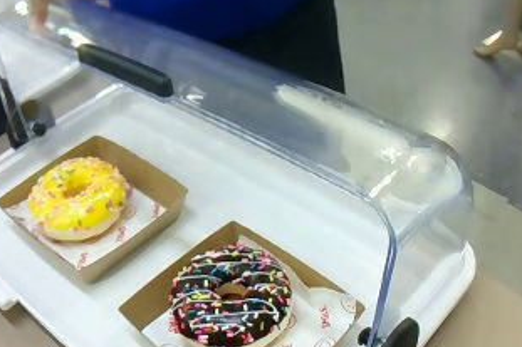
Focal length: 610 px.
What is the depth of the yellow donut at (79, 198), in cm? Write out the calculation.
Actual size ≈ 8.7 cm
Opposite edges: (40, 224), (119, 173)
Apparent size = √((119 - 40)² + (224 - 173)²) = 94 px
Depth = focal length × actual size / apparent size = 610 × 8.7 / 94 = 56.5 cm
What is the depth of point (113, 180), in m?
0.56
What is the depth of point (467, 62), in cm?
234.1
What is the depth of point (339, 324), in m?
0.45
